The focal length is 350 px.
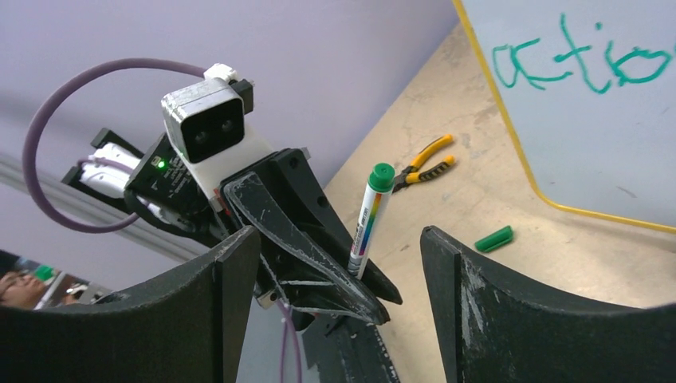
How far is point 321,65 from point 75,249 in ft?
2.199

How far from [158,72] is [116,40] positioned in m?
0.080

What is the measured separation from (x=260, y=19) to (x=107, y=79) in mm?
298

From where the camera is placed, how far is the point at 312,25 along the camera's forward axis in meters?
0.667

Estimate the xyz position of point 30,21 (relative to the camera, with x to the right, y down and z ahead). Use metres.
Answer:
(-0.515, -0.287, 0.563)

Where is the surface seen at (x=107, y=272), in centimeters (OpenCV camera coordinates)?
(-55.0, 17.6, 79.4)

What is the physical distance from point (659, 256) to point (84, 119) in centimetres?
83.7

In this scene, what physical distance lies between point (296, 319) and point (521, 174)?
1.313ft

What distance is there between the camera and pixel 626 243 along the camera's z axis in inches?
10.75

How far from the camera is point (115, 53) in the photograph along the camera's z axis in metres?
0.610

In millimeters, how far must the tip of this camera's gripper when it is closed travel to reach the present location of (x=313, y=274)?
81

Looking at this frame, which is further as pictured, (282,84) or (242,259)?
(282,84)

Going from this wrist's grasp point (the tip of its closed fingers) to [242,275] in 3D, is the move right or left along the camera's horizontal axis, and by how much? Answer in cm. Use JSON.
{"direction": "left", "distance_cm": 3.2}

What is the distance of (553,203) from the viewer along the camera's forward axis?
31.3 centimetres

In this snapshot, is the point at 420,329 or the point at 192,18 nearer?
the point at 420,329

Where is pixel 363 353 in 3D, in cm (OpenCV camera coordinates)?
(2.3, 19.4, 42.8)

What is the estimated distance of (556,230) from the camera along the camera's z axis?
1.060ft

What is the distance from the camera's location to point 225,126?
21.8 cm

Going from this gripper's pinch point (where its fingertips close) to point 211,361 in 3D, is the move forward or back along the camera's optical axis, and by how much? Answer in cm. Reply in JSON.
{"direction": "back", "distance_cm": 5.8}

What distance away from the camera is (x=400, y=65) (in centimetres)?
73.4

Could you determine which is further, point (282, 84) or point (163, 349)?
point (282, 84)

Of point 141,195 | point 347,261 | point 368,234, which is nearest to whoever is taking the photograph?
point 368,234

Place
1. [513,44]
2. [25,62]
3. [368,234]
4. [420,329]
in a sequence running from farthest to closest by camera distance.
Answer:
[25,62] → [420,329] → [513,44] → [368,234]

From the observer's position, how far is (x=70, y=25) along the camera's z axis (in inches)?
22.76

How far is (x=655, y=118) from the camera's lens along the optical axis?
19.9cm

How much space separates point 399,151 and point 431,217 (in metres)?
0.189

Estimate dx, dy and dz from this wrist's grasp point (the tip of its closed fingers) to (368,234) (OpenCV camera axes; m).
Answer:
(0.014, -0.008, 0.021)
